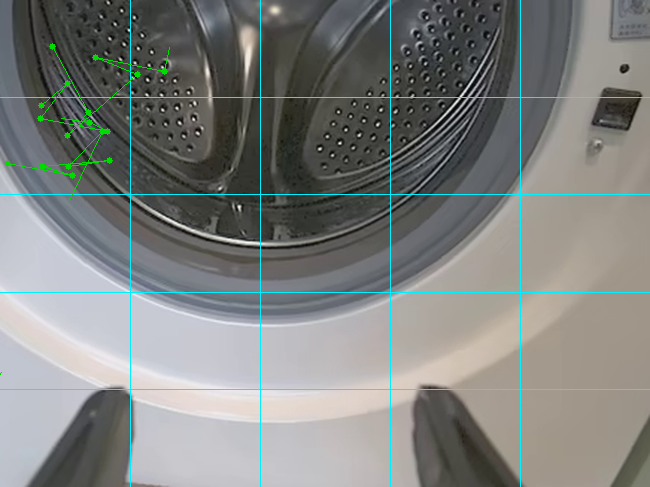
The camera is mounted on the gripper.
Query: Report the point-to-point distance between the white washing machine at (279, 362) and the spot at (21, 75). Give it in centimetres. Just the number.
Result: 25.0
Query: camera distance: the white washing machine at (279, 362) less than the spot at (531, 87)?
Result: nope
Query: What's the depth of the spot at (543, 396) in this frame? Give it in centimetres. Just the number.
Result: 50.6
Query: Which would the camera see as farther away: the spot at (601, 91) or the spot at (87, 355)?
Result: spot at (87, 355)
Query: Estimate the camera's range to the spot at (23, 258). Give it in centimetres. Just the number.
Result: 47.0
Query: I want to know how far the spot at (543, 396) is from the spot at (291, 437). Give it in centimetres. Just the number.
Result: 17.9
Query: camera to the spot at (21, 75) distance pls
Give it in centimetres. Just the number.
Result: 41.1
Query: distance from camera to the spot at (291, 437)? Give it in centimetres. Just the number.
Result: 52.9
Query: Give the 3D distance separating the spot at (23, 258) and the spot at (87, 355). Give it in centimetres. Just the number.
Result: 8.3
